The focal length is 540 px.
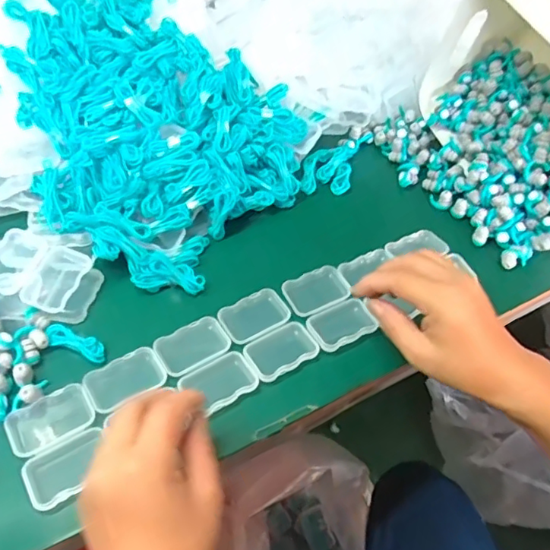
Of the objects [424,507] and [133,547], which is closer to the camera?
[133,547]

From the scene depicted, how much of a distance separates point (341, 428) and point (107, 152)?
0.87 meters

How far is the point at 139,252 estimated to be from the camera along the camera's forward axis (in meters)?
0.46

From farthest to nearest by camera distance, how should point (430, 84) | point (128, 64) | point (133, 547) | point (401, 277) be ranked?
point (430, 84)
point (128, 64)
point (401, 277)
point (133, 547)

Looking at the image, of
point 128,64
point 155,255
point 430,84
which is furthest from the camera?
point 430,84

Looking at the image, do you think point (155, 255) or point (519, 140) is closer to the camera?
point (155, 255)

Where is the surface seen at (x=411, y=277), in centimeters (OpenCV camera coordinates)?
(9.4, 0.2, 36.7)

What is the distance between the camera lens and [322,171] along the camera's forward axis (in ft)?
1.88

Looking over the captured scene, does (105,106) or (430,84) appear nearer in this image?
(105,106)

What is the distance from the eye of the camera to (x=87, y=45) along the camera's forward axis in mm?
507

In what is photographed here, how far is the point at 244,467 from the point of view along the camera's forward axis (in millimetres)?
604

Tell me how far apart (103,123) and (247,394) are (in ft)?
0.93

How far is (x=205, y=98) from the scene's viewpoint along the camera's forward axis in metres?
0.52

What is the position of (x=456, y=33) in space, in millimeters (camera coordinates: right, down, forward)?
(193, -257, 568)

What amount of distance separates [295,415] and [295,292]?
11.4 centimetres

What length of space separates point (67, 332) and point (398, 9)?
0.55 meters

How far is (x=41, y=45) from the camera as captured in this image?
497mm

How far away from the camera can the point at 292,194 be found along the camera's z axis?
541mm

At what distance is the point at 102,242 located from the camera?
457mm

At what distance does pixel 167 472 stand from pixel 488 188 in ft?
1.37

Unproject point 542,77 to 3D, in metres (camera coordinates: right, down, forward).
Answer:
(0.276, -0.204, 0.552)

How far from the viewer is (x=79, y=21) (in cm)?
51.1

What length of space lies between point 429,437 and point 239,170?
0.84 metres
